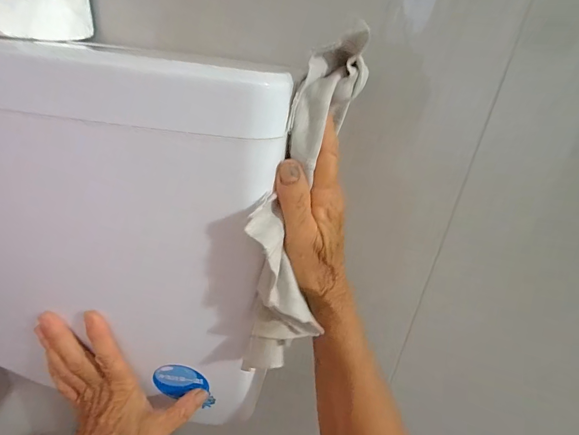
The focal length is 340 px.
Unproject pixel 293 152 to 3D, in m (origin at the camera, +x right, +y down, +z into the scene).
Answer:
(0.003, -0.044, 0.229)

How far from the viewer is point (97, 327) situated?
0.935ft

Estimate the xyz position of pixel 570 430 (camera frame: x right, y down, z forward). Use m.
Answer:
(0.488, 0.370, 0.582)

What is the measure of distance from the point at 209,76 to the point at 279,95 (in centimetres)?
4.4

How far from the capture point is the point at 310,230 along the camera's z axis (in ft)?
0.755

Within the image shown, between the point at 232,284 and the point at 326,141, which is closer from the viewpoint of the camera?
the point at 326,141

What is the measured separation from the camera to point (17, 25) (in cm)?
23.7

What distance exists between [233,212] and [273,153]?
1.87 inches

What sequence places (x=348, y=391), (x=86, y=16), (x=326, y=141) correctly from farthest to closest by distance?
1. (x=86, y=16)
2. (x=348, y=391)
3. (x=326, y=141)

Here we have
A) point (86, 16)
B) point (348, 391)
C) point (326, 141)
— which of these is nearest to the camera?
point (326, 141)

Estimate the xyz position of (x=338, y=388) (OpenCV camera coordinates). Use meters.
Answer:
(0.038, 0.133, 0.261)

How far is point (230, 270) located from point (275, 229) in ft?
0.174

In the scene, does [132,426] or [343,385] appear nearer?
[343,385]

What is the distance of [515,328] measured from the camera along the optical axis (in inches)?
25.26

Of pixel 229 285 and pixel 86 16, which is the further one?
pixel 86 16

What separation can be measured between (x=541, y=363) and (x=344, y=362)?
0.531 meters

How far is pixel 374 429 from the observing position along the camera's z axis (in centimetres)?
24.9

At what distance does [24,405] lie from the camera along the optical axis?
616 mm

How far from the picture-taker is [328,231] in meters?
0.235

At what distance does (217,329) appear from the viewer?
28.2 cm

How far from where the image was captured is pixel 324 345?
267 mm

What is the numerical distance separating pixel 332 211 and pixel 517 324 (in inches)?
23.89

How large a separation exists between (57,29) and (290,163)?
220mm
